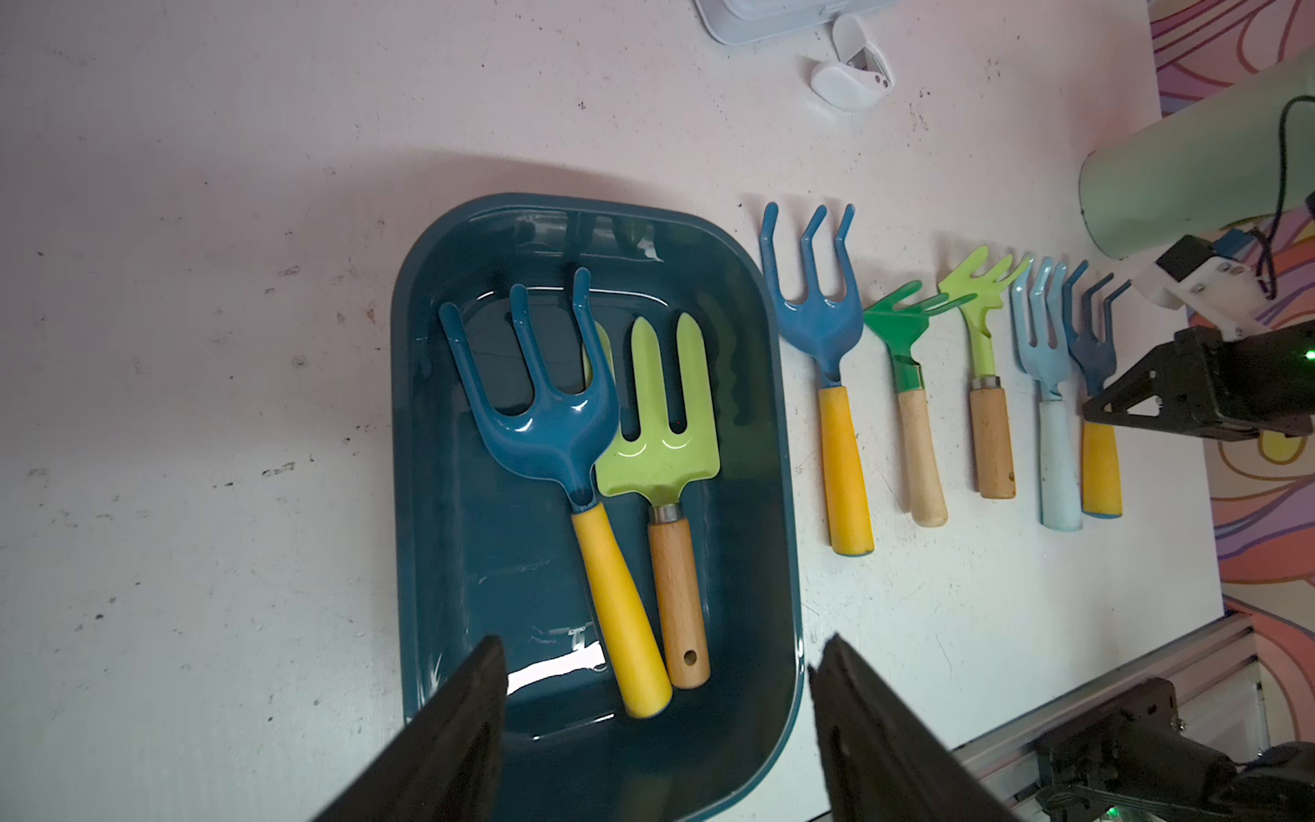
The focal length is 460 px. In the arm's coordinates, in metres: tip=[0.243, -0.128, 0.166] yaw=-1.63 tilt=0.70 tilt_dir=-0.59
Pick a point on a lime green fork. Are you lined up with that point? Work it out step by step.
Lime green fork: at (665, 440)
Where the gripper would land if lowered straight down: (542, 545)
Gap right in the picture ≈ 0.063 m
Gap up in the picture ≈ 0.051 m
Picture right, in the arm's axes = (cos(yaw), sin(yaw)) = (cos(-1.63), sin(-1.63)) = (-0.059, -0.998)
Picture up, in the arm's axes = (-sin(yaw), cos(yaw)) = (0.998, -0.059)
Move = gap right × picture right + gap up × picture up = 0.063 × (-0.059, -0.998) + 0.051 × (0.998, -0.059) = (0.047, -0.066) m
Target = tip + move = (0.243, -0.128) + (0.047, -0.066) = (0.290, -0.194) m
Distance to move = √(0.047² + (-0.066)²) = 0.081 m
Lined up (within 0.02 m)? 0.081 ≥ 0.02, so no
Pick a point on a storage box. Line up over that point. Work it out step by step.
Storage box: at (490, 569)
Where the gripper would land if lowered straight down: (542, 545)
Gap right in the picture ≈ -0.025 m
Gap up in the picture ≈ -0.008 m
Picture right, in the arm's axes = (cos(yaw), sin(yaw)) = (cos(-1.63), sin(-1.63)) = (-0.059, -0.998)
Picture up, in the arm's axes = (-sin(yaw), cos(yaw)) = (0.998, -0.059)
Move = gap right × picture right + gap up × picture up = -0.025 × (-0.059, -0.998) + (-0.008) × (0.998, -0.059) = (-0.007, 0.025) m
Target = tip + move = (0.243, -0.128) + (-0.007, 0.025) = (0.236, -0.103) m
Distance to move = √((-0.007)² + 0.025²) = 0.026 m
Lined up before moving (within 0.02 m)? 0.026 ≥ 0.02, so no
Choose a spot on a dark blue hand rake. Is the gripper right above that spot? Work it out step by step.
Dark blue hand rake: at (542, 427)
Where the gripper would land if lowered straight down: (542, 545)
Gap right in the picture ≈ -0.004 m
Gap up in the picture ≈ 0.056 m
Picture right, in the arm's axes = (cos(yaw), sin(yaw)) = (cos(-1.63), sin(-1.63)) = (-0.059, -0.998)
Picture up, in the arm's axes = (-sin(yaw), cos(yaw)) = (0.998, -0.059)
Move = gap right × picture right + gap up × picture up = -0.004 × (-0.059, -0.998) + 0.056 × (0.998, -0.059) = (0.056, 0.001) m
Target = tip + move = (0.243, -0.128) + (0.056, 0.001) = (0.299, -0.127) m
Distance to move = √(0.056² + 0.001²) = 0.056 m
Lined up (within 0.02 m)? 0.056 ≥ 0.02, so no
